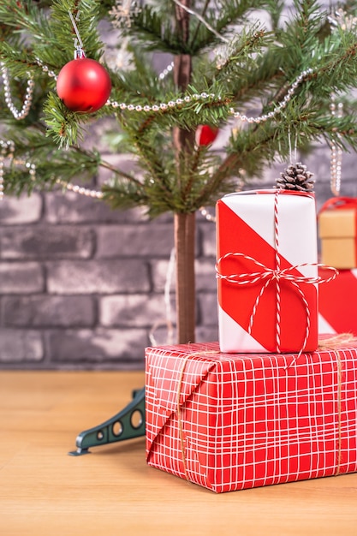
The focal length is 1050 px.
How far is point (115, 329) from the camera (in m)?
1.949
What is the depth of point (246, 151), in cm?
132.9
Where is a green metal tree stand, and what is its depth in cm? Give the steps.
Pixel: (115, 426)
Edge pixels: (70, 455), (144, 407)
Size in the image = sqrt((144 - 70)**2 + (455 - 407)**2) = 88 px
True size ~ 11.0 cm
Depth = focal length * true size / size in the image = 1050 * 11.0 / 88 = 131.2 cm
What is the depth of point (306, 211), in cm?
115.4
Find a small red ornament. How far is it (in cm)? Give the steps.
Pixel: (84, 85)
Edge pixels: (70, 62), (97, 110)
Size in the image = sqrt((97 - 70)**2 + (110 - 62)**2) = 55 px
True size ~ 6.0 cm
Depth = focal length * true size / size in the image = 1050 * 6.0 / 55 = 114.5 cm
